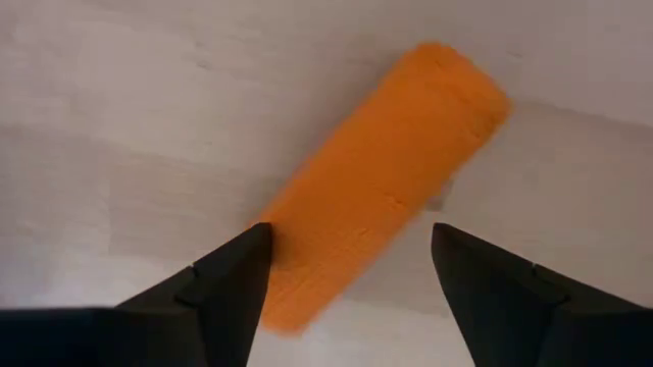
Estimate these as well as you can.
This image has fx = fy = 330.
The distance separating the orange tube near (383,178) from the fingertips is 0.9 in.
